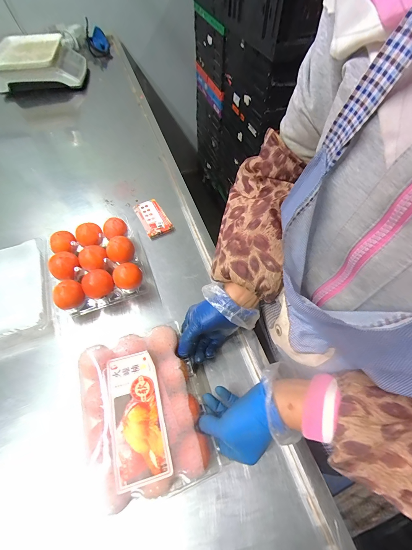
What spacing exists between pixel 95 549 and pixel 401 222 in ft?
1.408

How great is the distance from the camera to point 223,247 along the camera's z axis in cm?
33.6

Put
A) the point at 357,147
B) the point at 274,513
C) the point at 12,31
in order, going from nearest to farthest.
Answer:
the point at 357,147, the point at 274,513, the point at 12,31

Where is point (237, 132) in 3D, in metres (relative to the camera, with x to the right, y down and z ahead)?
(0.142, -0.639, 1.130)

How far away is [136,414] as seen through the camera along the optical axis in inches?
11.39

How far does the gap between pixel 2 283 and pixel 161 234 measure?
0.293m

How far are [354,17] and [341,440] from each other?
1.023ft

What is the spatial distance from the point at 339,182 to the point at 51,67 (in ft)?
3.349

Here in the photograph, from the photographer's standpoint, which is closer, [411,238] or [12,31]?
[411,238]

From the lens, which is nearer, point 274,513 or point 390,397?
point 390,397

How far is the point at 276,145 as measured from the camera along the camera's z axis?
320 mm

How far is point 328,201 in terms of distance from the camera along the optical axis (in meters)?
0.197

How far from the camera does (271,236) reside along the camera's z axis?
317 millimetres

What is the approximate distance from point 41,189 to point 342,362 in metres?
1.435

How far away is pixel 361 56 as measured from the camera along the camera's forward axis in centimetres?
17.0

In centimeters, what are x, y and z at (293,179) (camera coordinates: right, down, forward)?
(11.5, -12.5, 33.0)

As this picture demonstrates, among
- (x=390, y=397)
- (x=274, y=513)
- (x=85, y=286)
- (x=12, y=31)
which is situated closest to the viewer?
(x=390, y=397)

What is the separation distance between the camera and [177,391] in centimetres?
31.0

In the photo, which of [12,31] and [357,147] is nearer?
[357,147]

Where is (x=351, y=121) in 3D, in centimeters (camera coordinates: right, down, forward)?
(9.7, -10.2, 16.7)

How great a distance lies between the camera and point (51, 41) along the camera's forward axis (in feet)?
2.764

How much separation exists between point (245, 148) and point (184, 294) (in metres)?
0.961

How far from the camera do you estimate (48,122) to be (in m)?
0.844
